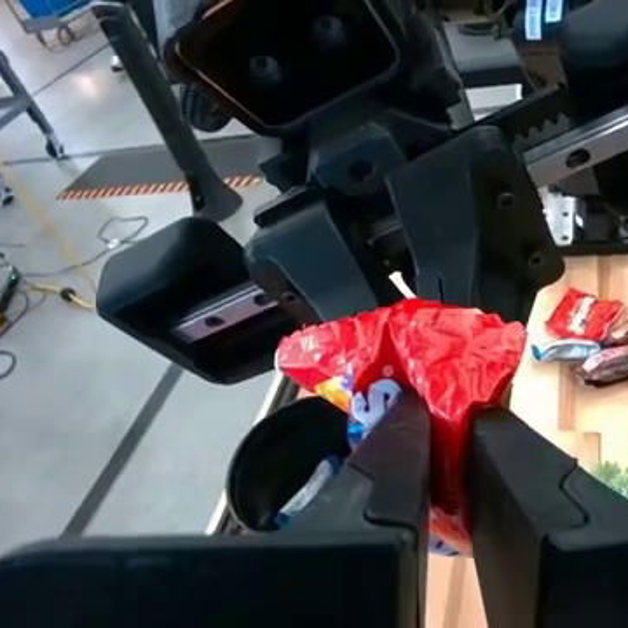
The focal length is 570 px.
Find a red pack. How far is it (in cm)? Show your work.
Position in the image: (585, 314)
Edges: (554, 310), (612, 325)
Size in the image = sqrt((612 - 554)**2 + (325 - 310)**2) = 60 px
True size ~ 7.0 cm
Distance = focal length * true size / size in the image = 570 * 7.0 / 60 = 66.5 cm
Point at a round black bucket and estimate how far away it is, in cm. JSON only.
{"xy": [297, 436], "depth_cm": 57.6}
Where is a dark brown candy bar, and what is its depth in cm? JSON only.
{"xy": [623, 363], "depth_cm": 60.9}
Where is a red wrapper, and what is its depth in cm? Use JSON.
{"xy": [430, 346], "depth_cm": 10.6}
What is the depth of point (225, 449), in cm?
178.3
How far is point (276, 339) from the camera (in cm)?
19.6
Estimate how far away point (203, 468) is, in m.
1.750
